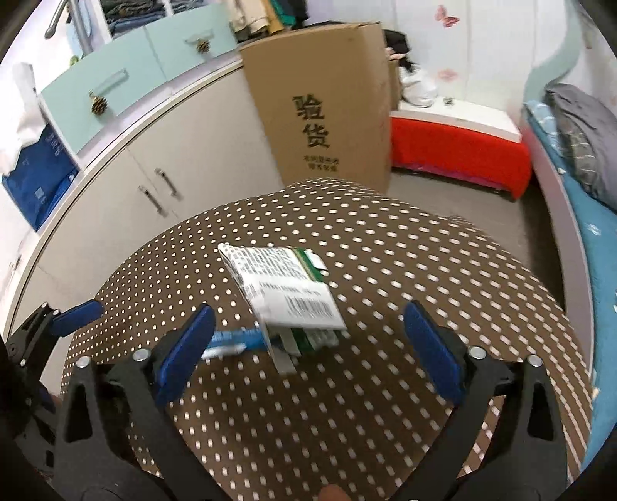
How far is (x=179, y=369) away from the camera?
0.07 meters

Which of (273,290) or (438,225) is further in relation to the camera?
(438,225)

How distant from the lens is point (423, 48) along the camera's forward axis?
33.38 inches

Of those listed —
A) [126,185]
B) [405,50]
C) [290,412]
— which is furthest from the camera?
[405,50]

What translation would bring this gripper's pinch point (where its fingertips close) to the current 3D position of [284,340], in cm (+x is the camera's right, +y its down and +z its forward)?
(-1.7, 2.5, 0.4)

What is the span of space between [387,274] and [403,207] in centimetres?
6.6

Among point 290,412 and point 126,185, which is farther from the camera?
point 126,185

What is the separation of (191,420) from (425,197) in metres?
1.24

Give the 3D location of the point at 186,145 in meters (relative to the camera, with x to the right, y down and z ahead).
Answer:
(-0.376, -0.282, 0.615)

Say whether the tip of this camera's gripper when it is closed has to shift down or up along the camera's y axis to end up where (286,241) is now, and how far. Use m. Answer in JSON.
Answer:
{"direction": "up", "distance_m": 0.033}

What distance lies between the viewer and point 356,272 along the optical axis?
164 mm

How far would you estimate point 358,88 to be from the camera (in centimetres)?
62.0

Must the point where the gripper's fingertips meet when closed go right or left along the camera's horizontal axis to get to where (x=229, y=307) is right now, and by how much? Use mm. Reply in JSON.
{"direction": "left", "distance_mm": 62}

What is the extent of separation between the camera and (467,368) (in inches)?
2.25

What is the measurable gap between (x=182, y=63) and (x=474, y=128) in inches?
48.80

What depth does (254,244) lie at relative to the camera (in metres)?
0.20

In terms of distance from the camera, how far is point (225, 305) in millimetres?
168

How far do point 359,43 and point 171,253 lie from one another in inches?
26.77

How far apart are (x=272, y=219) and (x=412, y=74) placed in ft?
3.73

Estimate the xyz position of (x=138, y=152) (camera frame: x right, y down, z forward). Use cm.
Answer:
(-45.3, -22.6, 47.7)

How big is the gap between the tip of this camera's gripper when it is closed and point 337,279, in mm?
39

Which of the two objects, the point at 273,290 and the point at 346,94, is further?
the point at 346,94

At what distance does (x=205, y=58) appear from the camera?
618mm

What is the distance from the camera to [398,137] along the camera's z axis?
1.02 meters

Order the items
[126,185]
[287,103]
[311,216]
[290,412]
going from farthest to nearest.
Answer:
[287,103] > [126,185] > [311,216] > [290,412]

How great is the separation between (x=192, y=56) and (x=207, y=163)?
417 millimetres

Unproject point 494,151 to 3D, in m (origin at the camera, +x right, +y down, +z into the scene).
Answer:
(0.871, -0.408, 0.821)
